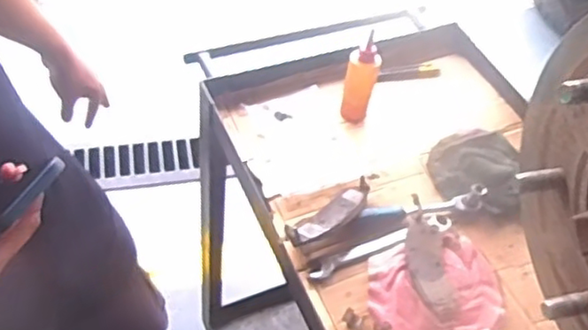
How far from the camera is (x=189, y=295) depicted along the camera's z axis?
163.7 centimetres

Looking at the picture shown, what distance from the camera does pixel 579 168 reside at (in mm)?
345

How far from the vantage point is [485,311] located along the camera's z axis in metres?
0.760

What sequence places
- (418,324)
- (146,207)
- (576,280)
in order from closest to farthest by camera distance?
(576,280) → (418,324) → (146,207)

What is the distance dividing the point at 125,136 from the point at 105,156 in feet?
0.412

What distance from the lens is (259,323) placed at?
5.069ft

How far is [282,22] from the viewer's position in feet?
6.571

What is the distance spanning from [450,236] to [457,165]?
4.78 inches

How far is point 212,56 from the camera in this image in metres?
1.012

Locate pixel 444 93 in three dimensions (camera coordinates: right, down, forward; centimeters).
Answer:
(24.7, -11.7, 104.3)

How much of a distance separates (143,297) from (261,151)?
0.327 metres

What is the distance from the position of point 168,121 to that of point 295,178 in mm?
1218

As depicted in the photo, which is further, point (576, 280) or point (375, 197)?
point (375, 197)

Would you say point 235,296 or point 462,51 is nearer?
point 462,51

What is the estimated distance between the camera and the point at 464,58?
1.037 m

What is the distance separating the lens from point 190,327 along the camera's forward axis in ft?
5.163

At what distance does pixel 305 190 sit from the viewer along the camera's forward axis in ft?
2.832

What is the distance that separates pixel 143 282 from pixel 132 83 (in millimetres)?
1084

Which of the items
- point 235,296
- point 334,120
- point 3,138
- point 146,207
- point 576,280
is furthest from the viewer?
point 146,207

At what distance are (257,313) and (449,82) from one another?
2.608 ft

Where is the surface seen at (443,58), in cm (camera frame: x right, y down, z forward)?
(24.3, -17.3, 103.5)

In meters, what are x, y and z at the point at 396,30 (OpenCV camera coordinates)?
(0.174, -0.229, 1.082)

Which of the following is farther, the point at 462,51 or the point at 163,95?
the point at 163,95
